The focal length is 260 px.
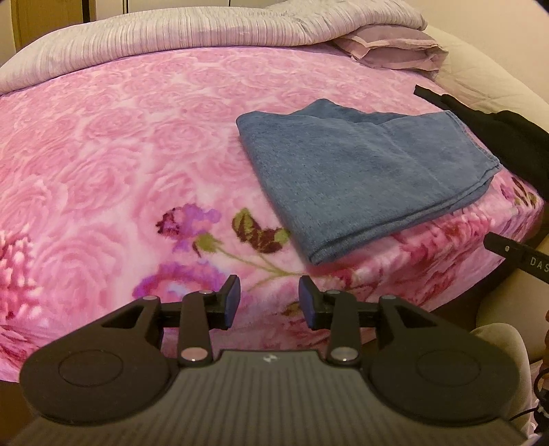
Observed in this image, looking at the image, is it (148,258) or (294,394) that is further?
(148,258)

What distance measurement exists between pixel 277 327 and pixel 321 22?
0.955 m

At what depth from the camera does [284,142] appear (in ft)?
0.980

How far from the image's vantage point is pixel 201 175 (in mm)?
280

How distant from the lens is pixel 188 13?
64.4cm

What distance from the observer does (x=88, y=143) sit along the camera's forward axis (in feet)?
1.014

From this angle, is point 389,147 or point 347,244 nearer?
point 347,244

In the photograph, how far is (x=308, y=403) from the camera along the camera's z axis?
0.044 metres

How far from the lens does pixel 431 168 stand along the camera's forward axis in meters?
0.317

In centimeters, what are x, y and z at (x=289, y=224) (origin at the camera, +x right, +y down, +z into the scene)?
(1.7, 0.4, 23.3)

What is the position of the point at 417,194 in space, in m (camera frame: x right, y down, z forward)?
(0.176, -0.031, 0.268)

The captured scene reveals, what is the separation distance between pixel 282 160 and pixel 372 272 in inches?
6.10

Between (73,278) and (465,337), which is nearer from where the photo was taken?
(465,337)

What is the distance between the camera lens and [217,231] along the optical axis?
233 millimetres

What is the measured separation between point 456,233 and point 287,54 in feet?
2.405

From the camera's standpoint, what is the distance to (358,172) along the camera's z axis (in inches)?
11.22

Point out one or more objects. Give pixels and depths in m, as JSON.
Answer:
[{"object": "pink rose-print blanket", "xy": [103, 165], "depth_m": 0.278}]

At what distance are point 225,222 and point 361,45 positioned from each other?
885 millimetres
